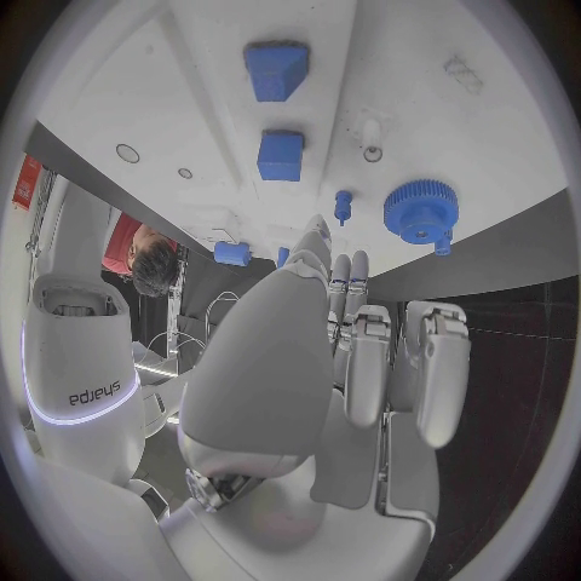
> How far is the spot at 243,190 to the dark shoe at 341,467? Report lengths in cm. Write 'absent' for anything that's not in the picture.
absent
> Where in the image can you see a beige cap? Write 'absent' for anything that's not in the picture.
absent
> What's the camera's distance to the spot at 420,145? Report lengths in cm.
The spot at 420,145 has a depth from the camera of 6.2 cm.
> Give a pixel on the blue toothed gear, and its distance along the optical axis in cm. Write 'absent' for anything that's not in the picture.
421,212, 9.4 cm
